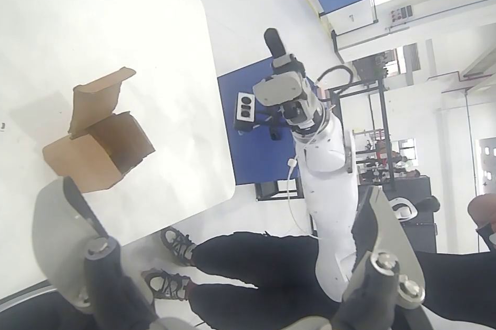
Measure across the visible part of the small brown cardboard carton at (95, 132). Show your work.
Physical size ≈ 12.0 cm
Edges: (49, 144), (138, 122)
Size in the image = √((138 − 49)² + (144 − 122)²) = 92 px
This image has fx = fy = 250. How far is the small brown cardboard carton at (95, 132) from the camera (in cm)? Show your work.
Distance from the camera = focal length × physical size ÷ size in the image = 250 × 12.0 ÷ 92 = 32.6 cm
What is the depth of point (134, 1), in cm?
50.7
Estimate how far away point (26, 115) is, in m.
0.33
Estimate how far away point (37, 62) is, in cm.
34.8
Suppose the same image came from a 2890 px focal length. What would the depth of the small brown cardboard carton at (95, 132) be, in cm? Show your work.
Distance from the camera = focal length × physical size ÷ size in the image = 2890 × 12.0 ÷ 92 = 377.0 cm
